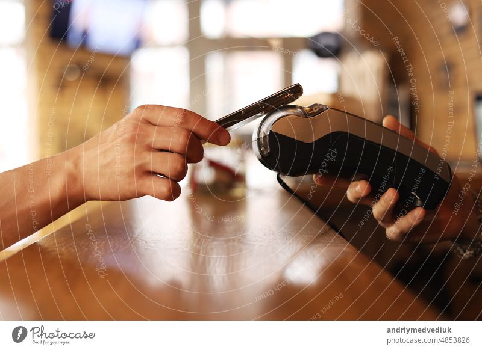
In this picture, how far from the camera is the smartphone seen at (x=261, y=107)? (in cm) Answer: about 55.4 cm
